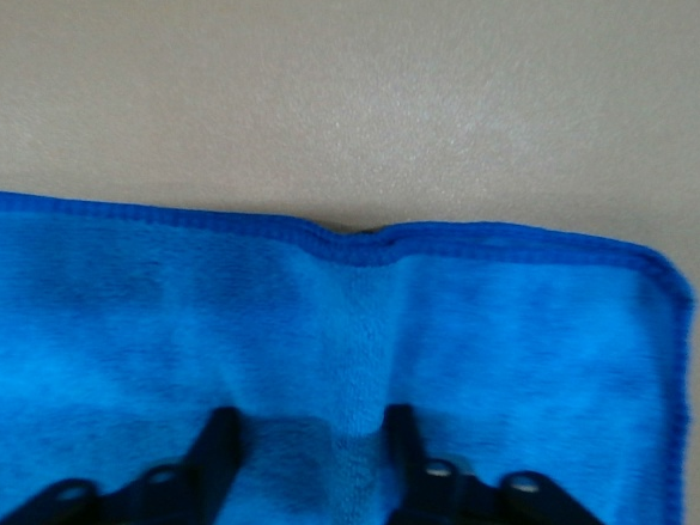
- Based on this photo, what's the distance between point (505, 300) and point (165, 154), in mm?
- 111 millimetres.
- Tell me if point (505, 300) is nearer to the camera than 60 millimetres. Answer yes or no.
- No.
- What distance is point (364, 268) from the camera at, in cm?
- 13.5 centimetres.
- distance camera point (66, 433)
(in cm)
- 14.4 centimetres.
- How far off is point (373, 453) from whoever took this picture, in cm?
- 14.4 centimetres.
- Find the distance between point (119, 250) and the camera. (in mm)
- 137 millimetres.
